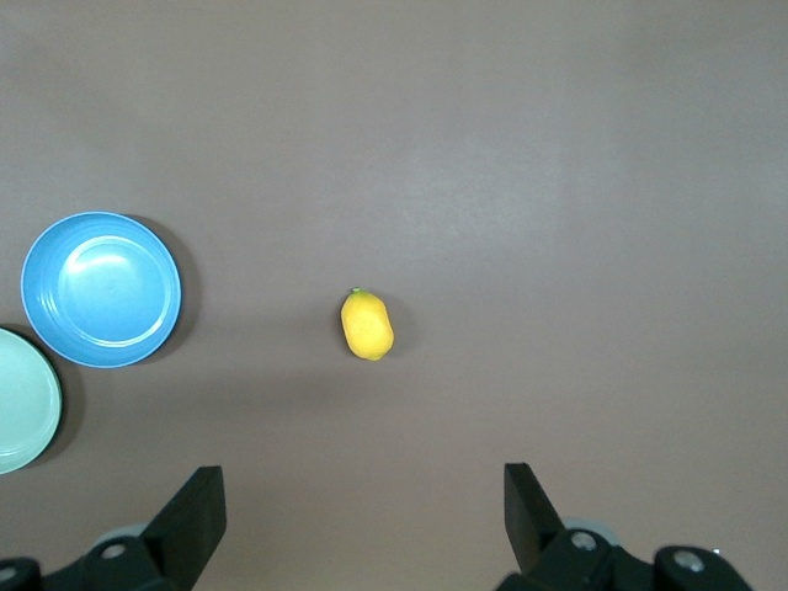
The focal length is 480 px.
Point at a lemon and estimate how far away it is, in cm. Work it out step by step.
Pixel: (367, 325)
Endpoints: (355, 288), (376, 359)
Size in the image = sqrt((376 - 355)**2 + (359 - 288)**2) = 74 px
Real size ~ 9.2 cm
Distance from the camera = focal length * real size / size in the image = 480 * 9.2 / 74 = 59.7 cm
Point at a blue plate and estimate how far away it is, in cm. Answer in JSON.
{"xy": [101, 289], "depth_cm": 61.1}
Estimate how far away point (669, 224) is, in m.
0.623
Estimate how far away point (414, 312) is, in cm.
62.9
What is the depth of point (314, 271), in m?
0.622
